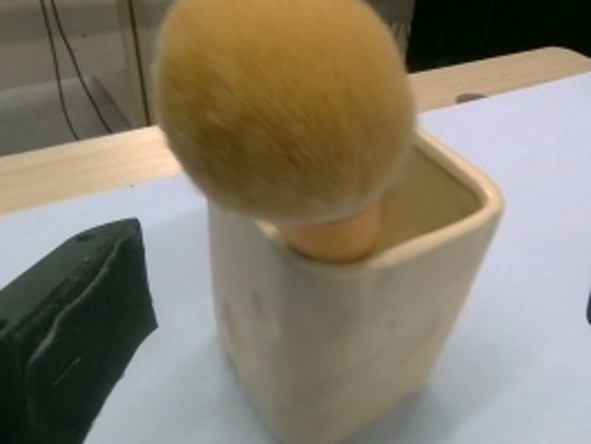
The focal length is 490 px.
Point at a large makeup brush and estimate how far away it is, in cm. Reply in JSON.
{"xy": [286, 99], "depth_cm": 6.8}
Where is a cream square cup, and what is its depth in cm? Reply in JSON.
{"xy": [335, 331], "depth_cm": 13.9}
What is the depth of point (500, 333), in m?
0.250
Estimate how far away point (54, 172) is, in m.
0.342
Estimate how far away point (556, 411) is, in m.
0.219
